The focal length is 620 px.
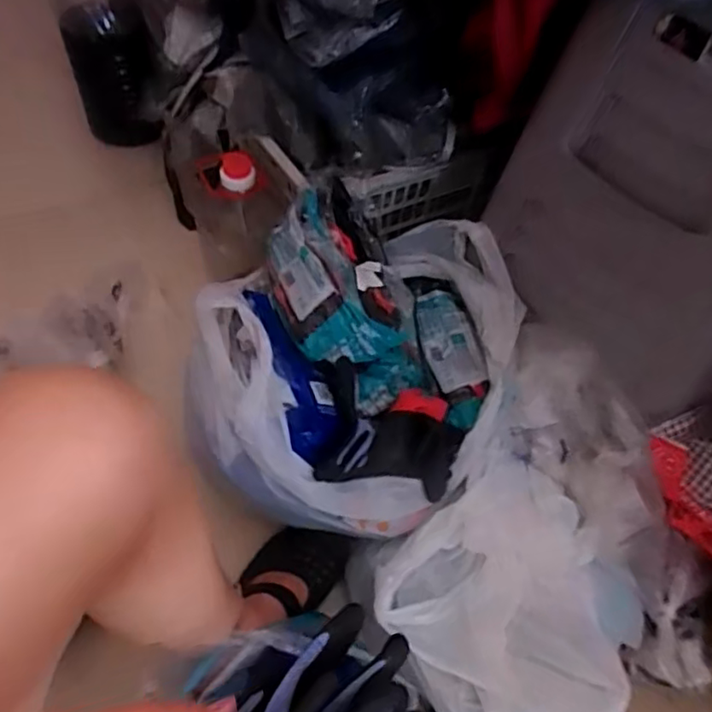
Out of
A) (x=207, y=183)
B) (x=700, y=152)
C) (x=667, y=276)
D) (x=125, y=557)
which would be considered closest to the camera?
(x=125, y=557)

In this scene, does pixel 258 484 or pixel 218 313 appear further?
pixel 218 313

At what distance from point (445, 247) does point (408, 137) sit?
15.3cm

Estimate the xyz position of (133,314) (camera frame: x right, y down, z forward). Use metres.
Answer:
(-0.375, -0.070, 1.050)

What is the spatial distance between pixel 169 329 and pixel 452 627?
2.313 ft

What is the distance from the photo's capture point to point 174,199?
46.05 inches

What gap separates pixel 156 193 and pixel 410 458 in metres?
0.79

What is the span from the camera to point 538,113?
2.212 ft

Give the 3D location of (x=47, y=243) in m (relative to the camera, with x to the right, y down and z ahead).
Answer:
(-0.644, -0.234, 1.300)

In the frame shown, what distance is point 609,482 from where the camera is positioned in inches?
27.51

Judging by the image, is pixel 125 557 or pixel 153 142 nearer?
pixel 125 557

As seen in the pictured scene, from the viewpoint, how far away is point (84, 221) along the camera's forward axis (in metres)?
1.26

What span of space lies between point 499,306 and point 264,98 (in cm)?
43.3

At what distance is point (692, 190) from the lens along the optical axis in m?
0.58

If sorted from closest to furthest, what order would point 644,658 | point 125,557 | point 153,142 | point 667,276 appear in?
point 125,557 → point 667,276 → point 644,658 → point 153,142

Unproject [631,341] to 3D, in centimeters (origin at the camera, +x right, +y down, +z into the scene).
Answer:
(29.8, -1.6, 67.4)

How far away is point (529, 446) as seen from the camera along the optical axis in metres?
0.74

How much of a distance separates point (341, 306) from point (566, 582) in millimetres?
384

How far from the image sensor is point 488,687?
60.2 cm

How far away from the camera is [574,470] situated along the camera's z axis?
0.72 meters

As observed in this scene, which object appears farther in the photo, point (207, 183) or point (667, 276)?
point (207, 183)

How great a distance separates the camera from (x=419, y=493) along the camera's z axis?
700 millimetres

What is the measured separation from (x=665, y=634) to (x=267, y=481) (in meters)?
0.48
